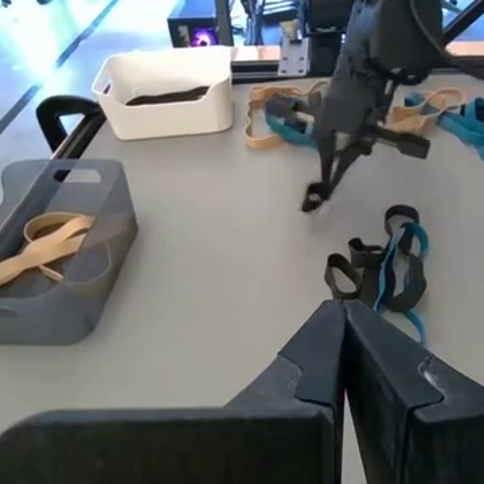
Prompt: If you want to line up with the dark grey basket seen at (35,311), is it a left or a right move?
Response: left

Prompt: What is the forward (approach-axis) distance from the jaw tips to the dark grey basket, in centimeters? Leave out the unit.
Response: 22.5

